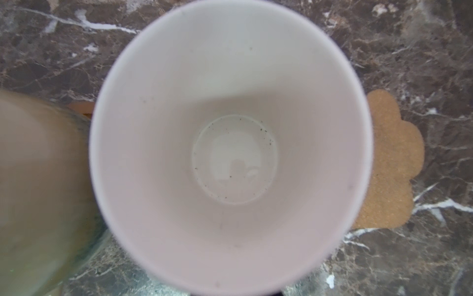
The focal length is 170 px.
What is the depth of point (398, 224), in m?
0.152
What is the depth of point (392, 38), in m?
0.171
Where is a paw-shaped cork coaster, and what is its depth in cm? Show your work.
Location: (386, 209)
Endpoints: (384, 227), (398, 105)
Apparent size = sqrt((398 - 384)**2 + (227 - 105)**2) = 123 px
True size ~ 10.8 cm
Depth = focal length * true size / apparent size = 170 * 10.8 / 123 = 14.9 cm
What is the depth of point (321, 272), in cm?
15.1
